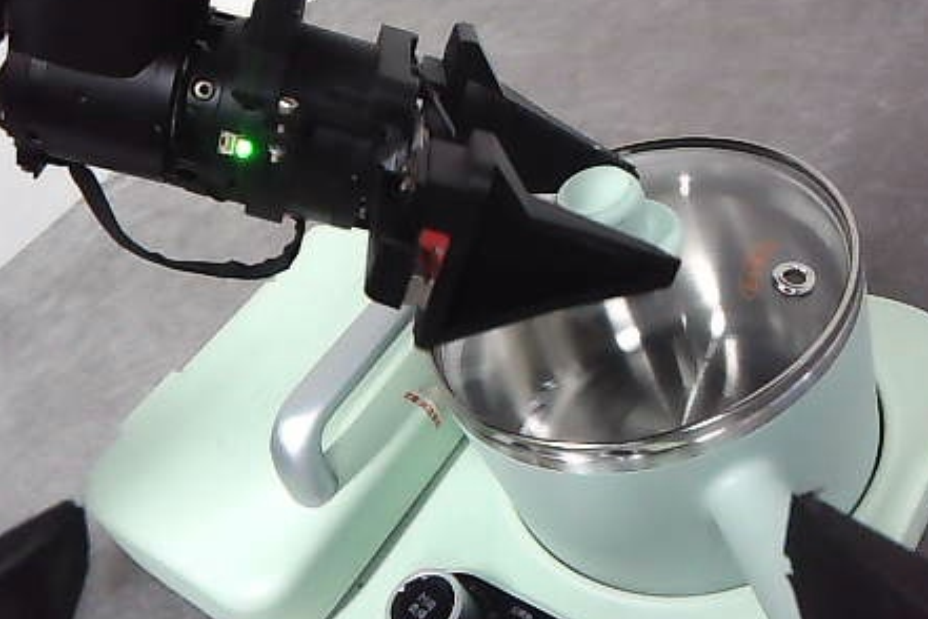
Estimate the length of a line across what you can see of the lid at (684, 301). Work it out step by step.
Real size ≈ 14.5 cm
Endpoints: (533, 461), (810, 169)
Size in the image = √((810 − 533)² + (461 − 169)²) = 402 px
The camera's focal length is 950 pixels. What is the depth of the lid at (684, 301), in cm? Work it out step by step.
Distance from the camera = focal length × real size / size in the image = 950 × 14.5 / 402 = 34.3 cm
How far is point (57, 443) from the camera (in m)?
0.666
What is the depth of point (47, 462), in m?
0.656
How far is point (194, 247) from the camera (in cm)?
79.4
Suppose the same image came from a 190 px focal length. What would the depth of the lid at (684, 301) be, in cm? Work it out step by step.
Distance from the camera = focal length × real size / size in the image = 190 × 14.5 / 402 = 6.9 cm
